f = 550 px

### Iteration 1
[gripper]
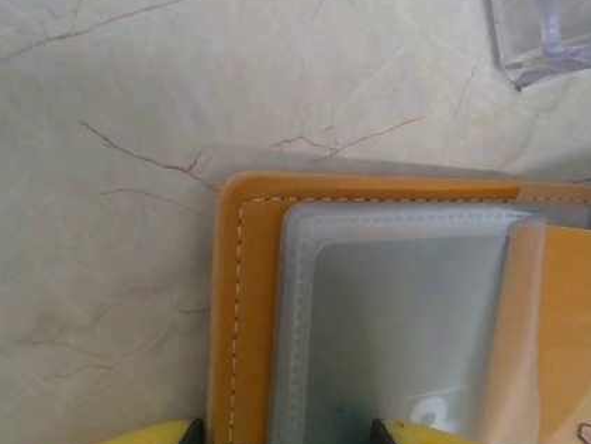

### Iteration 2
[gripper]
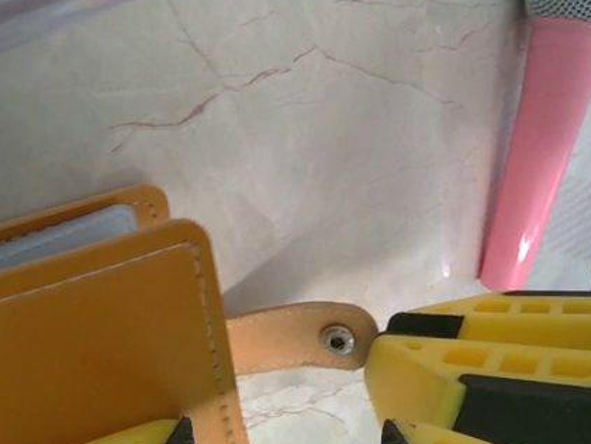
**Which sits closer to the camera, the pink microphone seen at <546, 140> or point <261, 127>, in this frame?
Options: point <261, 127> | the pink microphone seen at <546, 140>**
point <261, 127>

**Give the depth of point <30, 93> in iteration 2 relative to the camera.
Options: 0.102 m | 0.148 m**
0.102 m

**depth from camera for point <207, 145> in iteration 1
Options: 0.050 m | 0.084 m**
0.084 m

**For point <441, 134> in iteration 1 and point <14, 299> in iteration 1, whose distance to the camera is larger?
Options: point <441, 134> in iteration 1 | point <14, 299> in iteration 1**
point <441, 134> in iteration 1

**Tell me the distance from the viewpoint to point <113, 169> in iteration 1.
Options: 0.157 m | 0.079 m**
0.079 m

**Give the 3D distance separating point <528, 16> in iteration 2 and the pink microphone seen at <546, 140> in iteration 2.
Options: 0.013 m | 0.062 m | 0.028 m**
0.062 m

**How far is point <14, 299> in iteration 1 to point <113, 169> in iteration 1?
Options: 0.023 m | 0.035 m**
0.023 m

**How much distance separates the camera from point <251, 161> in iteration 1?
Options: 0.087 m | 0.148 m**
0.087 m

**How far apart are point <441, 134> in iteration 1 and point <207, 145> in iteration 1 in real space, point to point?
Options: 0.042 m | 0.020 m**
0.042 m

